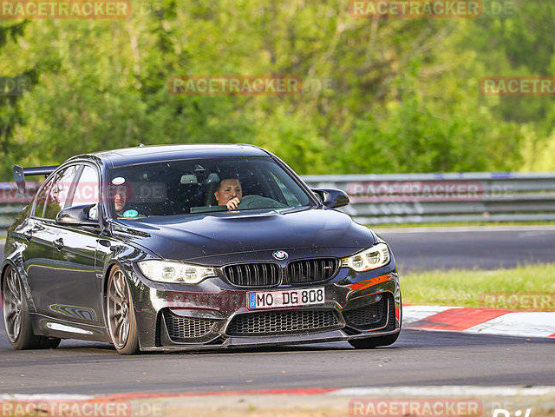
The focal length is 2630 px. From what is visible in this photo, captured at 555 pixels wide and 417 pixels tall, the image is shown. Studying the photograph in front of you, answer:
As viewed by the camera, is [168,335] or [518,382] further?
[168,335]

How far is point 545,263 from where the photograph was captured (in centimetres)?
3491

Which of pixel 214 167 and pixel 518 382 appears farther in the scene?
pixel 214 167

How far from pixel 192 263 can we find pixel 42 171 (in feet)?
19.6

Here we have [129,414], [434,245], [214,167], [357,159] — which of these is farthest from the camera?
[357,159]

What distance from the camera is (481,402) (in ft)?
38.8

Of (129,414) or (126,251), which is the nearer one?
(129,414)

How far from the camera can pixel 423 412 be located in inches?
454

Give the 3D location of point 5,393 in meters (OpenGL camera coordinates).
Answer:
(-1.50, -1.02, -14.49)

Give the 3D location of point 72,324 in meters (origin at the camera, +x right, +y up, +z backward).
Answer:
(-1.58, -0.89, -20.22)

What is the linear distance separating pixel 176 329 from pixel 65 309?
10.1 feet

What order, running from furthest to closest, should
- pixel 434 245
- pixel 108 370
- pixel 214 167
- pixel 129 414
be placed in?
pixel 434 245 → pixel 214 167 → pixel 108 370 → pixel 129 414

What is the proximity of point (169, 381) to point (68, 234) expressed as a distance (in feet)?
19.3

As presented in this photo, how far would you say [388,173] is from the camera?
61621 millimetres

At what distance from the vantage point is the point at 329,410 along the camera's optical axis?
38.4 feet

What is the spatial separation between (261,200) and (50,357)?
6.56ft

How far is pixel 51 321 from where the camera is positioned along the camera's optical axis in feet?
68.9

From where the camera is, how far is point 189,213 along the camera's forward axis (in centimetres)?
1934

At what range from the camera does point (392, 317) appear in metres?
18.4

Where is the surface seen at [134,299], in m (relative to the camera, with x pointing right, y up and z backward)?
(-0.96, -0.61, -17.69)

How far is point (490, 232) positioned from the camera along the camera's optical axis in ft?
155

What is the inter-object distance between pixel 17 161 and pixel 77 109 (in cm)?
189

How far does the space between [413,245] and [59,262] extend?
22007mm
